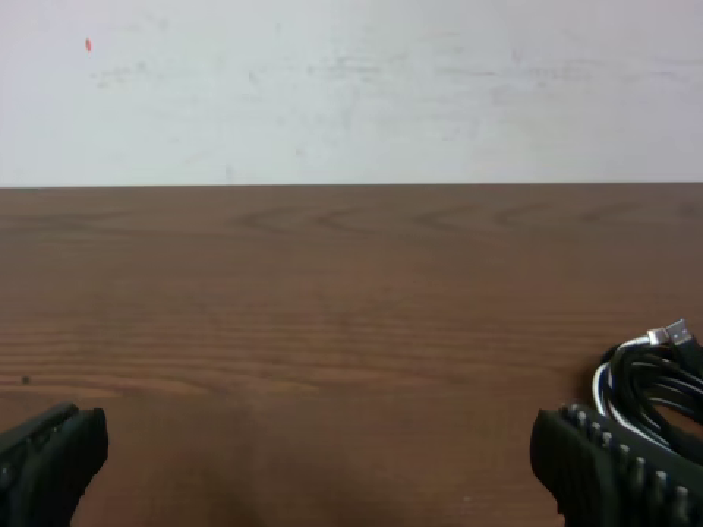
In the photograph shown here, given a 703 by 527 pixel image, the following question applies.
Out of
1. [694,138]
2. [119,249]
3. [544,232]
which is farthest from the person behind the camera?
[694,138]

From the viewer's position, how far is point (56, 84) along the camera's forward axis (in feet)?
1.706

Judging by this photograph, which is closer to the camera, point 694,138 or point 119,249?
point 119,249

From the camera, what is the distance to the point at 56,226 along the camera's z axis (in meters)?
0.495

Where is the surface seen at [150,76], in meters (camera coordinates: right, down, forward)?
(-0.230, -0.214, 0.529)

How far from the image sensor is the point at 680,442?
0.286 metres

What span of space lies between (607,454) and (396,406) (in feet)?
0.792

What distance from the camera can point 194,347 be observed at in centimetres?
34.8

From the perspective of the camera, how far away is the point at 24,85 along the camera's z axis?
51.6cm

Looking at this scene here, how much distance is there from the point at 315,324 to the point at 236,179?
11.73 inches

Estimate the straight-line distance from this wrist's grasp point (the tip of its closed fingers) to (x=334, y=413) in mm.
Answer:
219

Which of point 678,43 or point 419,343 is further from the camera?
point 678,43

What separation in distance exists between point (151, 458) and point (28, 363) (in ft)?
0.439

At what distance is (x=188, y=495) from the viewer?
251 millimetres

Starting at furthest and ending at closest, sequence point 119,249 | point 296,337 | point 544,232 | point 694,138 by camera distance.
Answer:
point 694,138, point 544,232, point 119,249, point 296,337

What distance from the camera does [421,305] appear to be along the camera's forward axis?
0.409 metres

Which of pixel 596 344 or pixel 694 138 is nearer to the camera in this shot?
pixel 596 344

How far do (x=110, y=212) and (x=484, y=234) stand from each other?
420 mm

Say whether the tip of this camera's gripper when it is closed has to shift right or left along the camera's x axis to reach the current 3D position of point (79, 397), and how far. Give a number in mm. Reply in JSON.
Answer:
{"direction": "left", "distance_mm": 172}

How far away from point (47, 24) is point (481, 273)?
52.4 centimetres

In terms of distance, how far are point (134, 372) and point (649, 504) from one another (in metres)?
0.321

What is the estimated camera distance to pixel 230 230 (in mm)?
504

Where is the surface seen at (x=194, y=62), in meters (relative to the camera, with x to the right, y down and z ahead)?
(-0.178, -0.228, 0.527)

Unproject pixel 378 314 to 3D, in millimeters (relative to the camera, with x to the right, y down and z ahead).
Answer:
(22, 42, 396)

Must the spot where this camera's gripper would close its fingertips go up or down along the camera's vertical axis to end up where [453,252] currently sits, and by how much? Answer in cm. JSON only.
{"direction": "up", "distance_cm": 4.5}

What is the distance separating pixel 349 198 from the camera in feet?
1.931

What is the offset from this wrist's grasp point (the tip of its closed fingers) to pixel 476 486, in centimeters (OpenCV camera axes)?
(7.6, 9.1, 17.3)
